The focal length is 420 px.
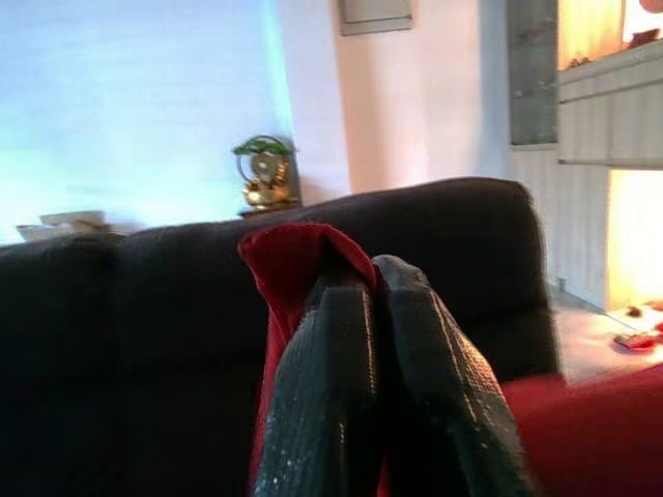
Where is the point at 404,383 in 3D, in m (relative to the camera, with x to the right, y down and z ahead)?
(0.010, 0.019, 0.058)

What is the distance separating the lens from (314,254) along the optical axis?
8.7cm

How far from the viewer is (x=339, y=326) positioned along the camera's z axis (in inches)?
2.45

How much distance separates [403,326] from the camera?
0.211ft

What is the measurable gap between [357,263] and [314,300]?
1.3cm

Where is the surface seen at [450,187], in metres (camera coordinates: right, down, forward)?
(0.177, -0.089, 0.645)

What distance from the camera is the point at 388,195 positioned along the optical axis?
64.1 centimetres

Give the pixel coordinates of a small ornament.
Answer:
(264, 175)

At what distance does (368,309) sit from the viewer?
0.223 ft

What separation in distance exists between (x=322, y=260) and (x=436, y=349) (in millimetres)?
34

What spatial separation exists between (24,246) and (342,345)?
76.9cm

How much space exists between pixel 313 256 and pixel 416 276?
0.022 meters

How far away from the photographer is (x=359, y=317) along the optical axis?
0.213ft

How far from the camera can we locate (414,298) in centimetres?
7.0

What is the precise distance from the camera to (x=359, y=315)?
0.065 meters
